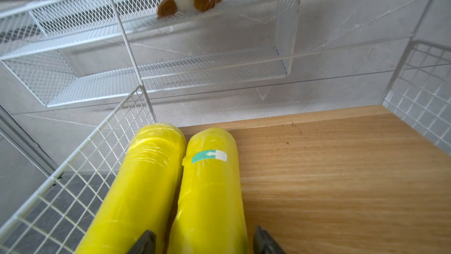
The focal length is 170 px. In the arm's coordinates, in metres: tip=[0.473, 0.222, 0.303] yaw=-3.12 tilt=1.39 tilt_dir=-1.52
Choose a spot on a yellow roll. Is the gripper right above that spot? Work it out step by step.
Yellow roll: pixel (134, 209)
Where the gripper would land: (208, 237)
Error right in the image ≈ -0.046 m
Error up in the image ≈ 0.014 m
Image right, in the arm's axes = (cos(yaw), sin(yaw)) = (cos(-3.12), sin(-3.12)) = (-1.000, -0.022)
Image up, in the arm's axes = (-sin(yaw), cos(yaw)) = (0.022, -1.000)
Move = error right × image right + error up × image up = -0.046 × (-1.000, -0.022) + 0.014 × (0.022, -1.000) = (0.046, -0.013) m
Target = tip + move = (0.473, 0.222) + (0.046, -0.013) = (0.519, 0.209) m
Distance to move = √(0.046² + (-0.013)²) = 0.048 m
Lined up (within 0.02 m)? 0.048 ≥ 0.02, so no
